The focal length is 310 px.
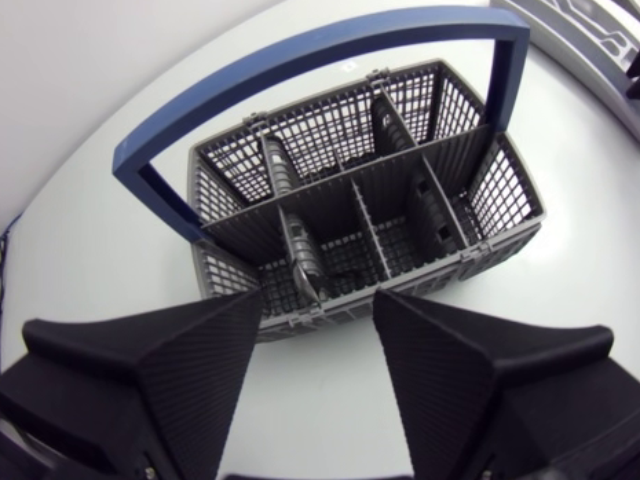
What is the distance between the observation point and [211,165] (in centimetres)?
24.0

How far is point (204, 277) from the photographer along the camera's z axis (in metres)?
0.189

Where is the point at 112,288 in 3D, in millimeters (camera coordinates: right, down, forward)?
(-272, 68, 342)

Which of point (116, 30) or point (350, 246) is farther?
point (116, 30)

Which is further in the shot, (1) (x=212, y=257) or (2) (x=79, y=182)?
(2) (x=79, y=182)

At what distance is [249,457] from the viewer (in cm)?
25.0

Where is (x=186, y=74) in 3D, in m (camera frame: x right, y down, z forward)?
(-0.230, -0.279, 0.444)

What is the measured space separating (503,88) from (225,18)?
1.759 feet

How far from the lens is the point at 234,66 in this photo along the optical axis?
10.2cm

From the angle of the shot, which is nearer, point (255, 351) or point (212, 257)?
point (212, 257)

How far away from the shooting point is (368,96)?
0.231m

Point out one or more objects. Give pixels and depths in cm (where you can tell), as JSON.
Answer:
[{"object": "basket", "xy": [359, 219]}, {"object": "blue handle", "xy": [303, 55], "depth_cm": 9.7}]

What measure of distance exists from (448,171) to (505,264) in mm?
117

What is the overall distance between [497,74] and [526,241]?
0.110 metres

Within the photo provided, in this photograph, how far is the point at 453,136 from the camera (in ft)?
0.601

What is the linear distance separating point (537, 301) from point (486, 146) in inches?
6.39

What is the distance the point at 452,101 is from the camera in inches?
8.66

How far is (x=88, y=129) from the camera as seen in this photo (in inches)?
18.26
